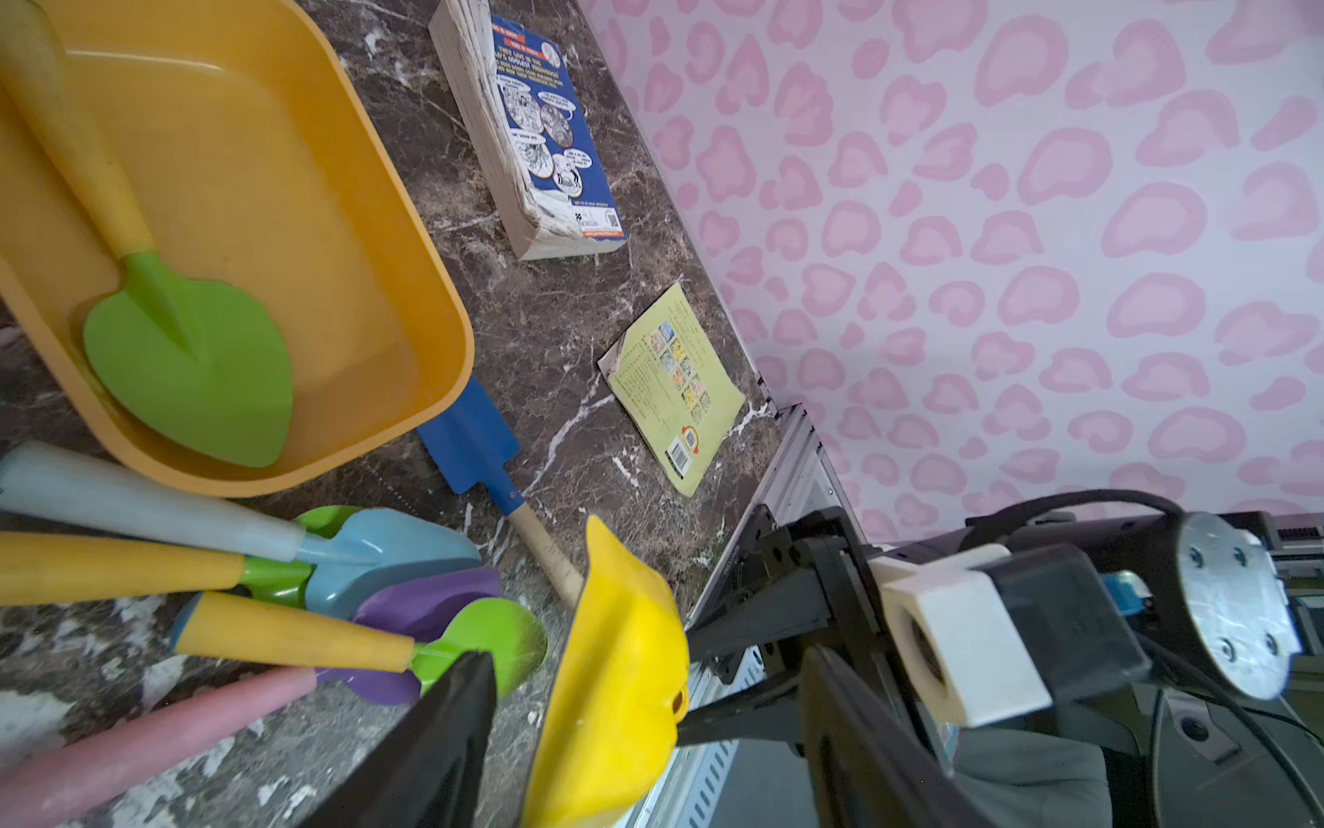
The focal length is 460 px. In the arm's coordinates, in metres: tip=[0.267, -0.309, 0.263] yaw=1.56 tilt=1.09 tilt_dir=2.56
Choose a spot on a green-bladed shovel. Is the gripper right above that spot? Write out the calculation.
Green-bladed shovel: pixel (194, 367)
Going straight down, the gripper lands at: (570, 664)
Error right in the image: about -0.085 m
Error up in the image: about 0.119 m
Image right, in the arm's axes = (cos(yaw), sin(yaw)) = (cos(1.56), sin(1.56)) = (0.011, 1.000)
Image up, in the arm's axes = (-sin(yaw), cos(yaw)) = (-1.000, 0.011)
Move = error right * image right + error up * image up = -0.085 * (0.011, 1.000) + 0.119 * (-1.000, 0.011) = (-0.120, -0.084) m
Goal = tip + move = (0.267, -0.309) + (-0.120, -0.084) = (0.147, -0.393) m
Distance to move = sqrt((-0.120)^2 + (-0.084)^2) = 0.146 m
Lined up (within 0.02 m)? 0.146 >= 0.02, so no
